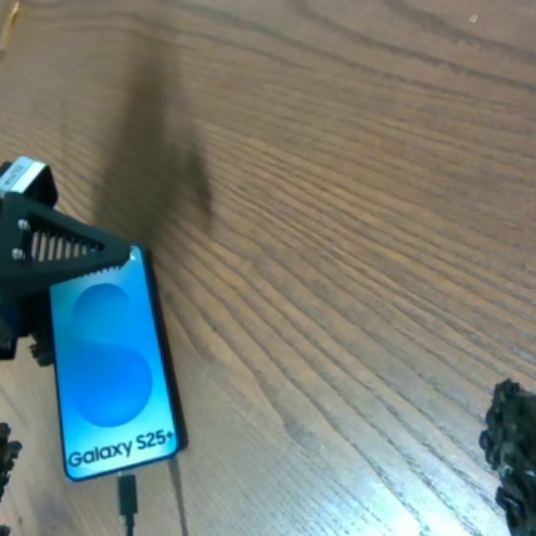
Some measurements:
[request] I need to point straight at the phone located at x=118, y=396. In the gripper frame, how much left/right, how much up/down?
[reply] The alignment correction needed for the phone located at x=118, y=396 in the tool frame is 2.9 in left and 5.4 in down.
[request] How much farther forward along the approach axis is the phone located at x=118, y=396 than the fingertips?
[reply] Around 7.0 in to go.
